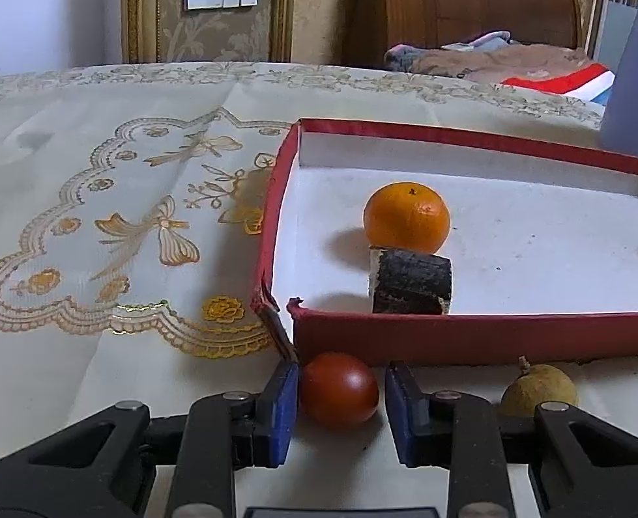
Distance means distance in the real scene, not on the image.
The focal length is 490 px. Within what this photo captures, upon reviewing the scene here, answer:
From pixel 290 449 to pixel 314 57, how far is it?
1.17m

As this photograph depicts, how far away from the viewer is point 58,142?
1.187 ft

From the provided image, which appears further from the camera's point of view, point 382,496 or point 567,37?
point 567,37

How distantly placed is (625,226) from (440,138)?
0.15m

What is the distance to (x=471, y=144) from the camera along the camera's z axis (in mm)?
335

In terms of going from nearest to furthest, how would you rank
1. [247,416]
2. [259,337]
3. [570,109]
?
[247,416], [259,337], [570,109]

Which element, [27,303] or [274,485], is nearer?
[274,485]

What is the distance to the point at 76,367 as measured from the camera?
0.17 m

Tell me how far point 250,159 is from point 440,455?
0.921 feet

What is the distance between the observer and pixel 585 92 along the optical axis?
1.35 metres

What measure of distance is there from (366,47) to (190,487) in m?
1.27

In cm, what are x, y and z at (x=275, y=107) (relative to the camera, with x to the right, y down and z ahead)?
(-4.2, -14.5, 45.0)

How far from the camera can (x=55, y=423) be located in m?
0.15

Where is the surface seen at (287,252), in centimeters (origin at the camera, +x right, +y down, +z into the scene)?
(-1.5, -0.3, 23.1)

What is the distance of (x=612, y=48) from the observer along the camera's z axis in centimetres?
292.2

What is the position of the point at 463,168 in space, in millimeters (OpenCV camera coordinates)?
(105, -66, 341)

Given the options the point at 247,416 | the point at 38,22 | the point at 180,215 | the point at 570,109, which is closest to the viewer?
the point at 247,416

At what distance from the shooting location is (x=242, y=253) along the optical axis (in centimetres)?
24.6

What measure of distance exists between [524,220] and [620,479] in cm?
25.7

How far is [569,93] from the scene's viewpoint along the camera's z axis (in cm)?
126.1

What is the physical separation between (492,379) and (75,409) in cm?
15.6

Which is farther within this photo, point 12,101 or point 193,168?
point 12,101

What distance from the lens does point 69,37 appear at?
77.5 centimetres
